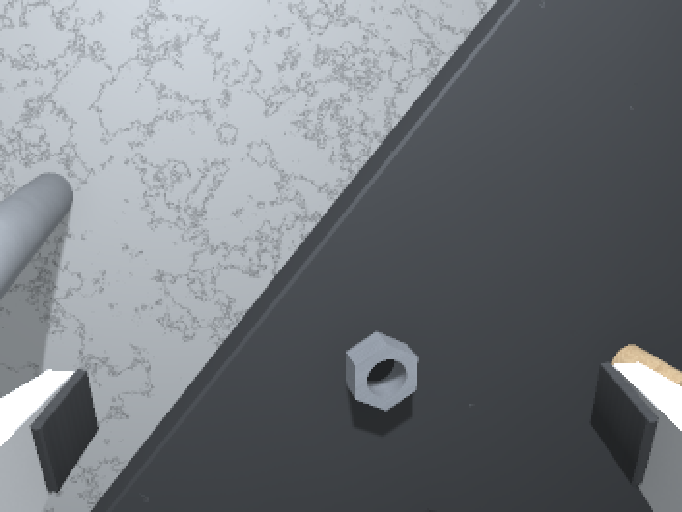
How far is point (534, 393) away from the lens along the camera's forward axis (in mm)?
420

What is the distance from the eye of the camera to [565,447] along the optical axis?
1.459ft

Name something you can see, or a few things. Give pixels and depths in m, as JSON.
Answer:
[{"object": "nut", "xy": [389, 385], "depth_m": 0.373}]

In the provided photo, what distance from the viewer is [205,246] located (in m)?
1.154

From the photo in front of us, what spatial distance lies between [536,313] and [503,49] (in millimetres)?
175

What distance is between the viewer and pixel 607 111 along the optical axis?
0.376m

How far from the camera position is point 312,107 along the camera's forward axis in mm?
1138

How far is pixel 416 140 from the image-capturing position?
0.346m

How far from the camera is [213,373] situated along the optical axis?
0.356 meters

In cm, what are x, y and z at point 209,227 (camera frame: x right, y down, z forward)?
(-24.8, -5.4, 114.7)

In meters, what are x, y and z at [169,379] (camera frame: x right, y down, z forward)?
(-0.348, 0.253, 1.205)

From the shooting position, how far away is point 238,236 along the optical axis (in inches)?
45.93
